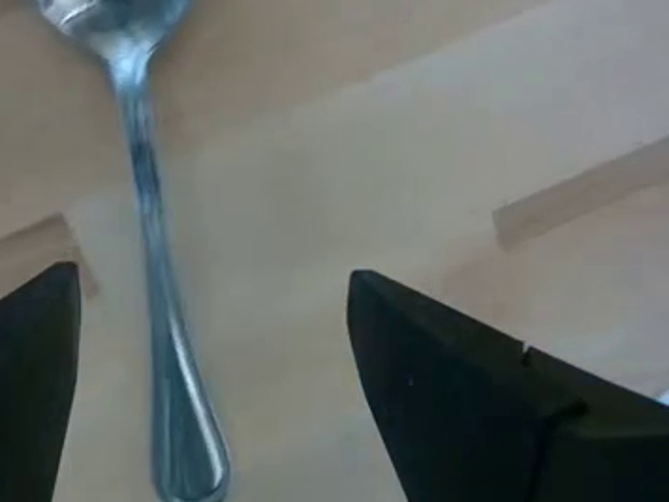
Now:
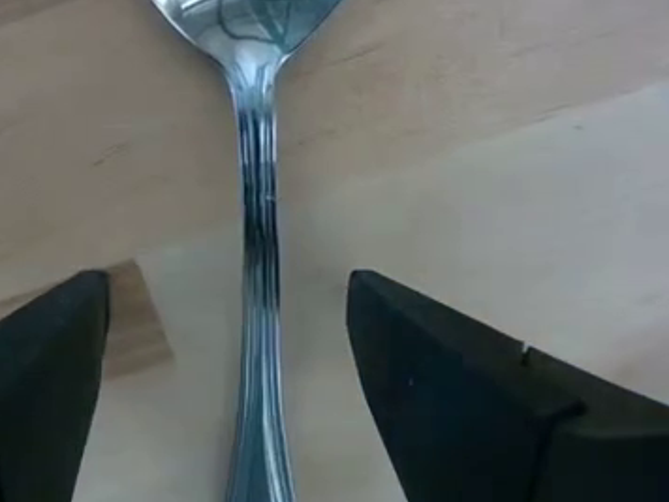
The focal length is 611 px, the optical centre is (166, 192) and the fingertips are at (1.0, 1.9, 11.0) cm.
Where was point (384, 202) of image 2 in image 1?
[246, 153]
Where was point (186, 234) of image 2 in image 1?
[97, 187]
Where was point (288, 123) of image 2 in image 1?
[162, 99]
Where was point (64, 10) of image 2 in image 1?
out of view
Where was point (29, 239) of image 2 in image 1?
out of view
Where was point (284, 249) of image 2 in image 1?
[168, 202]
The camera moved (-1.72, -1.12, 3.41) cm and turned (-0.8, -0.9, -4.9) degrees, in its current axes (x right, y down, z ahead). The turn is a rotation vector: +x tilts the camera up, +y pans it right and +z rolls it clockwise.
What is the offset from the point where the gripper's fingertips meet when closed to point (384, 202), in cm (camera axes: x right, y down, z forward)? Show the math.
Match in image 1: (246, 153)
Lens distortion: small
Without the rotation = (246, 153) rotated by (0.8, 0.9, 4.9) degrees = (259, 152)
Shift in x = 259 - 384 = -125 px
Pixels from centre = 259 - 166 = 93 px
Depth = (focal length · move right - pixels from centre · move ahead) / shift = (611 · (-1.72) - 93 · 3.41) / (-125) = (-1050.92 - 317.13) / (-125) = -1368.05 / (-125) = 10.9 cm
Right of the camera = (x - centre x) · depth / focal length = (384 - 166) · 10.9 / 611 = 3.9 cm
Down from the camera = (y - centre y) · depth / focal length = (202 - 192) · 10.9 / 611 = 0.2 cm
From the fingertips = (right, down, depth) - fingertips = (3.9, 0.2, 10.9) - (1.0, 1.9, 11.0) = (2.9, -1.7, -0.1) cm
Would closing now pinch that exact spot? maybe
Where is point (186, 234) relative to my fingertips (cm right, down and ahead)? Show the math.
Match in image 1: (97, 187)
Lens distortion: small
Without the rotation = (97, 187) rotated by (0.8, 0.9, 4.9) degrees = (108, 173)
Shift in x = 108 - 186 = -78 px
Pixels from centre = 108 - 166 = -58 px
Depth = (focal length · move right - pixels from centre · move ahead) / shift = (611 · (-1.72) - (-58) · 3.41) / (-78) = (-1050.92 - (-197.78)) / (-78) = -853.14 / (-78) = 10.9 cm
Right of the camera = (x - centre x) · depth / focal length = (186 - 166) · 10.9 / 611 = 0.4 cm
Down from the camera = (y - centre y) · depth / focal length = (234 - 192) · 10.9 / 611 = 0.7 cm
From the fingertips = (right, down, depth) - fingertips = (0.4, 0.7, 10.9) - (1.0, 1.9, 11.0) = (-0.6, -1.2, -0.1) cm
Would closing now pinch that exact spot? maybe
